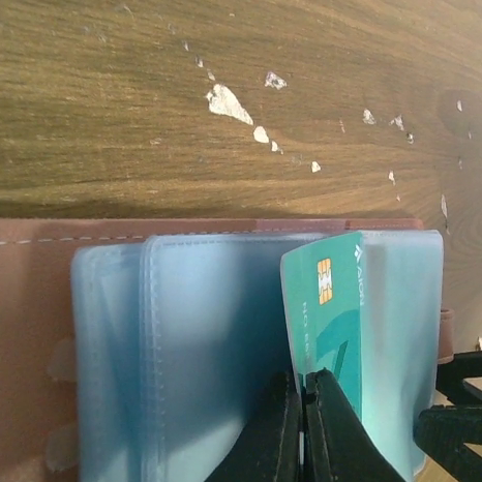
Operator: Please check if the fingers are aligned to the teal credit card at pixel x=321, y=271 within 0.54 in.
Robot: no
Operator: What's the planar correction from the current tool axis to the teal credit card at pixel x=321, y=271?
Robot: 0.2 in right, 1.0 in up
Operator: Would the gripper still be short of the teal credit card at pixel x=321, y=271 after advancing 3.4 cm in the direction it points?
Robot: no
